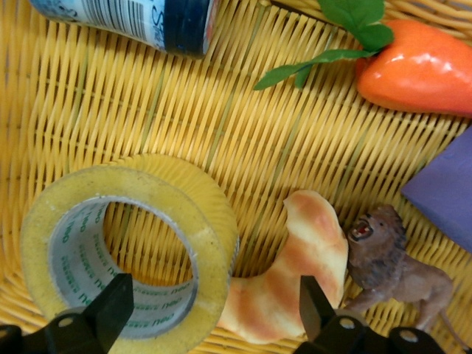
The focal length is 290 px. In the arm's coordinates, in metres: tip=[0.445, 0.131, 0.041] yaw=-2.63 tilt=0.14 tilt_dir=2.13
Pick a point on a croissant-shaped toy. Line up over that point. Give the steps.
Croissant-shaped toy: pixel (294, 273)
Going straight down, the gripper lands at: (219, 281)
Gap right in the picture ≈ 0.047 m
Gap up in the picture ≈ -0.004 m
Picture right, in the arm's axes = (cos(yaw), sin(yaw)) = (cos(-2.63), sin(-2.63)) = (-0.872, -0.490)
Picture up, in the arm's axes = (-sin(yaw), cos(yaw)) = (0.490, -0.872)
Move = gap right * picture right + gap up * picture up = 0.047 * (-0.872, -0.490) + (-0.004) * (0.490, -0.872) = (-0.043, -0.020) m
Goal = tip + move = (0.445, 0.131) + (-0.043, -0.020) = (0.402, 0.111) m
Distance to move = sqrt((-0.043)^2 + (-0.020)^2) = 0.047 m
Lined up to begin with (within 0.02 m)? 0.047 >= 0.02, so no
